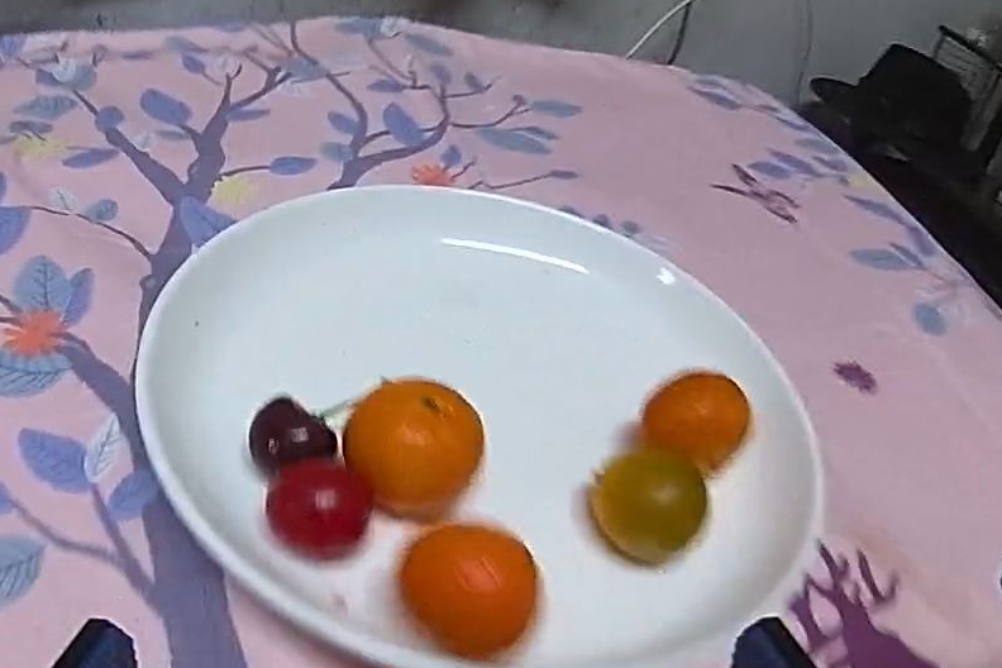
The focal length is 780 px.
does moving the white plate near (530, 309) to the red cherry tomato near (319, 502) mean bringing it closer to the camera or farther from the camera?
closer
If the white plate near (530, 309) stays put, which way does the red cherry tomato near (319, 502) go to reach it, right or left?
right
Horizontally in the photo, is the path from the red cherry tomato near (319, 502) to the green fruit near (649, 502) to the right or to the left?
right
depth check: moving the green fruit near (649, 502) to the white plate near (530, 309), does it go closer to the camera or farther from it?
farther
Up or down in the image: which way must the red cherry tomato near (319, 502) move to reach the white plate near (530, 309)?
up
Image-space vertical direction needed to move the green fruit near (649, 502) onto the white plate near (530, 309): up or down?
up
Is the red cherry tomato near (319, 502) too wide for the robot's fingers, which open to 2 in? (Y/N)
N
